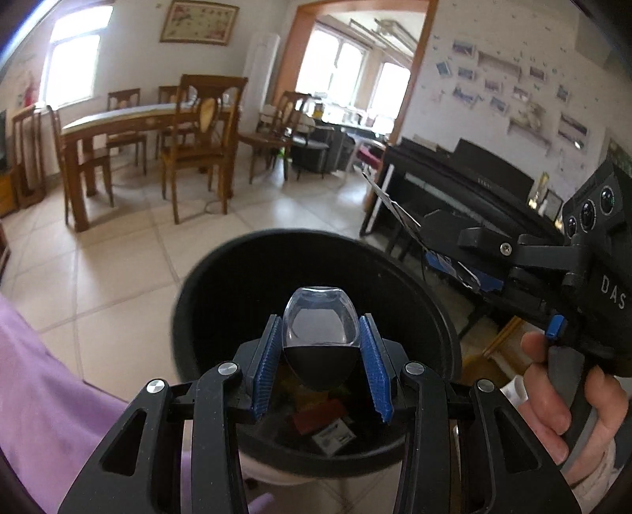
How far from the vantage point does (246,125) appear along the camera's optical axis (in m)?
2.687

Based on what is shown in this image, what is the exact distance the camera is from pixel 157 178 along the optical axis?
6.526 ft

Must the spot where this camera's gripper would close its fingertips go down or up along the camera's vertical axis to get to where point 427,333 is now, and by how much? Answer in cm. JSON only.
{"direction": "down", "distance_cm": 4.4}

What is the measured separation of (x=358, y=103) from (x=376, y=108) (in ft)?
1.144

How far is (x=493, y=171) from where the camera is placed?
1.200 meters

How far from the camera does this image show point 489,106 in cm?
117.2

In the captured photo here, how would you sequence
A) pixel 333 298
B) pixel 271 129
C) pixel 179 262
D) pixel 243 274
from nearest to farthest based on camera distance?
pixel 333 298 → pixel 243 274 → pixel 179 262 → pixel 271 129

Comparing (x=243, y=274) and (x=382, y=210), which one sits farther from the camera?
(x=382, y=210)

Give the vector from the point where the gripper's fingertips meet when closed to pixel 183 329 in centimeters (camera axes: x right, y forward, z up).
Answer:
(-11.2, 4.7, -1.9)

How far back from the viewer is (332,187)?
2629mm

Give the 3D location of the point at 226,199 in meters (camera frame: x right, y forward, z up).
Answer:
(-0.663, 1.655, 0.483)

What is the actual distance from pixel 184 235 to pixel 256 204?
0.701m

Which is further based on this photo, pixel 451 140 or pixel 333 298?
pixel 451 140

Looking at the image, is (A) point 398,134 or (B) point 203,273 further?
(A) point 398,134

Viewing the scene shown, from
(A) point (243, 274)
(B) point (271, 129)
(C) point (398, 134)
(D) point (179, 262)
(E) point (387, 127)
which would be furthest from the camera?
(E) point (387, 127)

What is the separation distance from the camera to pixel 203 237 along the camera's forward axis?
143.4 centimetres

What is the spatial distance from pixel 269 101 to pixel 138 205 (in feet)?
7.177

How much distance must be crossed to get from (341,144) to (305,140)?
0.600m

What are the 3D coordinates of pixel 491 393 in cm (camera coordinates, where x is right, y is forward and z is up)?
(7.1, 7.0, -5.2)

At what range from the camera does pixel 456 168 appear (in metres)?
1.241

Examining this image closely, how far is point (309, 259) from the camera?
1.025ft

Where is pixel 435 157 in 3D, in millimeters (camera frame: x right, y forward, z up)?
(750, 1293, 680)

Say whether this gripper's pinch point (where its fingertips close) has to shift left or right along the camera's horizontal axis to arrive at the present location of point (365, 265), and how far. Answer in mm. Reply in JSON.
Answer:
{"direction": "right", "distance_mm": 62}

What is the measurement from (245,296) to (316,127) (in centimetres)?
248.6

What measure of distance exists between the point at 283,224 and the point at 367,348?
169.1cm

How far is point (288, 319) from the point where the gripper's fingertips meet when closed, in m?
0.016

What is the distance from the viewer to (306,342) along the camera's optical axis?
127mm
